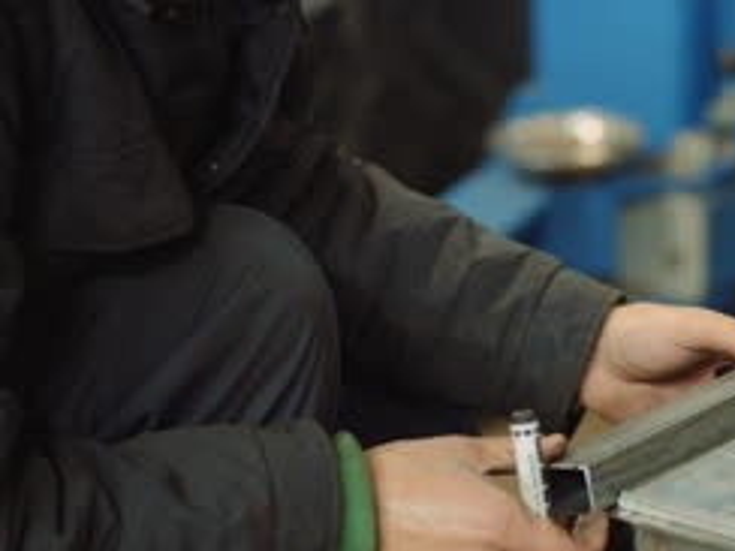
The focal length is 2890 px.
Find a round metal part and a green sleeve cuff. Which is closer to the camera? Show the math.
Round metal part: at (570, 143), depth ≈ 303.5 cm
Green sleeve cuff: at (356, 513), depth ≈ 167.1 cm
Compare the depths: 167.1 < 303.5
Answer: green sleeve cuff
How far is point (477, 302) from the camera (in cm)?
203.6
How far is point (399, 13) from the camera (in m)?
3.409
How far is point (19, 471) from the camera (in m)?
1.623
